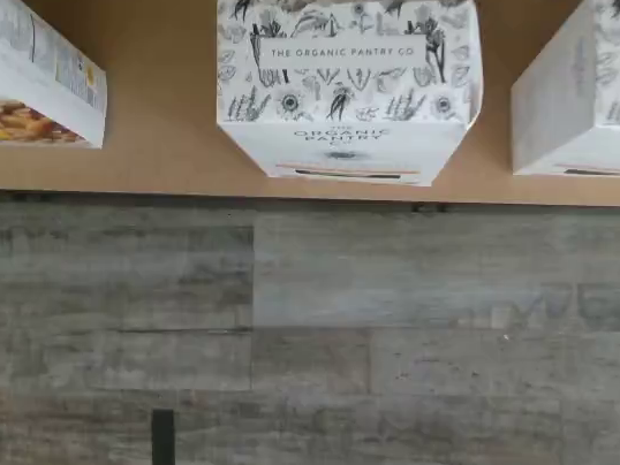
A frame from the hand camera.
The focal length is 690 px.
How far does point (118, 304) lie from the point of view of this shot? Report lengths in cm. Answer: Approximately 58.2 centimeters.
How far does point (276, 313) lie from the point of view of this shot? Report lengths in cm. Answer: Approximately 57.1 centimeters.
How far does point (155, 396) lie from the point of view of this shot? Report lengths in cm. Answer: Approximately 57.2 centimeters.
How far does point (82, 180) lie from the point of view of this shot? Report lengths in cm. Answer: Approximately 51.8 centimeters.
How far does point (95, 452) lie from the point of view of this shot? Report lengths in cm. Answer: Approximately 57.3 centimeters.
How far does point (456, 185) lie from the point of view of this shot? Report lengths in cm. Answer: Approximately 49.7 centimeters.
